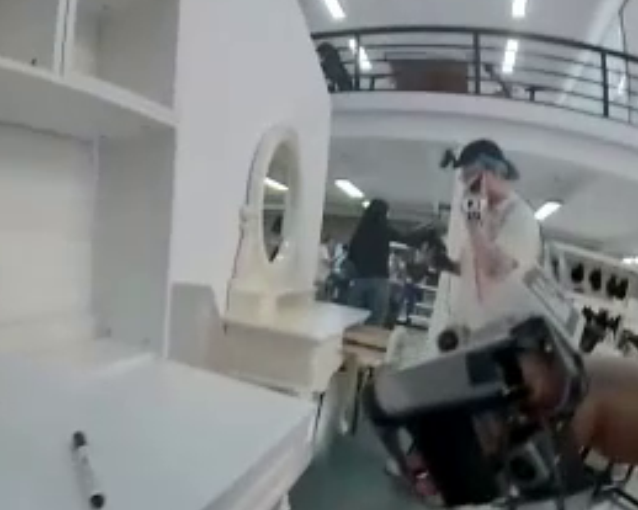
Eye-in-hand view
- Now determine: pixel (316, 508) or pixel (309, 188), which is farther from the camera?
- pixel (309, 188)
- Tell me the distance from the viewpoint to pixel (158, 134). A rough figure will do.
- approximately 78 centimeters
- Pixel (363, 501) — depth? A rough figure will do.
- approximately 157 centimeters
